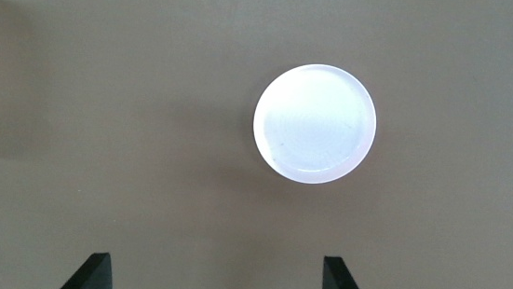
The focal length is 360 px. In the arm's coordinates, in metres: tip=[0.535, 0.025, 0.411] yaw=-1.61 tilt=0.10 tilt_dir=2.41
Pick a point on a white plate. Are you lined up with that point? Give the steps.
White plate: pixel (316, 123)
Where the gripper would land: (252, 119)
Error right in the picture: about 0.100 m
Error up in the picture: about -0.006 m
Picture right, in the arm's axes = (cos(yaw), sin(yaw)) = (cos(-1.61), sin(-1.61)) = (-0.039, -0.999)
Picture up, in the arm's axes = (-sin(yaw), cos(yaw)) = (0.999, -0.039)
Move = error right * picture right + error up * picture up = 0.100 * (-0.039, -0.999) + (-0.006) * (0.999, -0.039) = (-0.010, -0.100) m
Target = tip + move = (0.535, 0.025) + (-0.010, -0.100) = (0.525, -0.075) m
Length of the move = sqrt((-0.010)^2 + (-0.100)^2) = 0.100 m
Lined up (within 0.02 m)? 0.100 >= 0.02, so no
